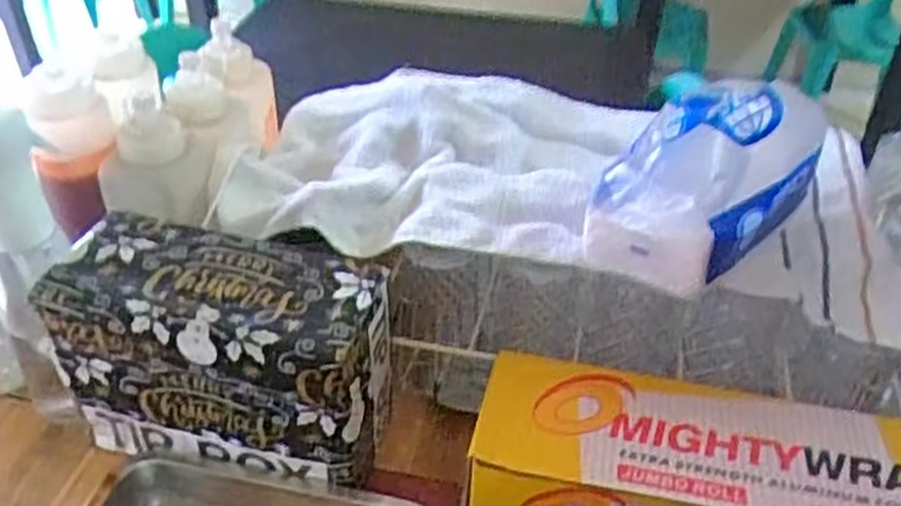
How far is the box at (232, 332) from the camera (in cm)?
62.2
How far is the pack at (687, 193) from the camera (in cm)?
61.8
